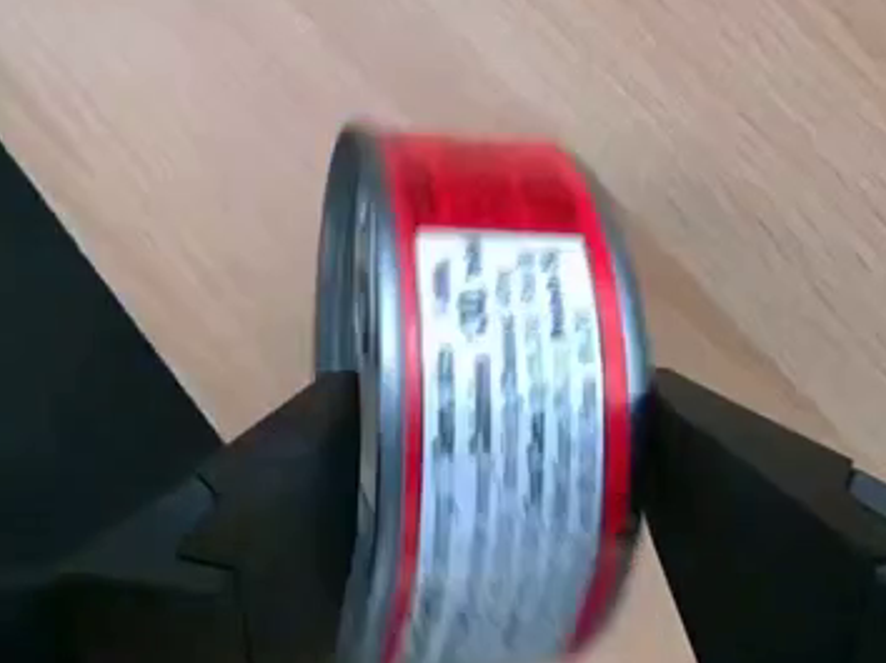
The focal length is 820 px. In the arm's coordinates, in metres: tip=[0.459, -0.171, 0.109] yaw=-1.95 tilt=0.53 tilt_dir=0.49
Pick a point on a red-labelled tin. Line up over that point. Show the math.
Red-labelled tin: pixel (491, 401)
Where the gripper would land: (509, 404)
Gap right in the image: about 0.003 m
Gap up in the image: about 0.003 m
Image right, in the arm's axes = (cos(yaw), sin(yaw)) = (cos(-1.95), sin(-1.95)) = (-0.370, -0.929)
Image up, in the arm's axes = (-sin(yaw), cos(yaw)) = (0.929, -0.370)
Move = gap right * image right + gap up * image up = 0.003 * (-0.370, -0.929) + 0.003 * (0.929, -0.370) = (0.002, -0.004) m
New position = tip + move = (0.459, -0.171) + (0.002, -0.004) = (0.461, -0.175) m
Distance to move = sqrt(0.002^2 + (-0.004)^2) = 0.004 m
Lined up before moving (within 0.02 m)? 0.004 < 0.02, so yes
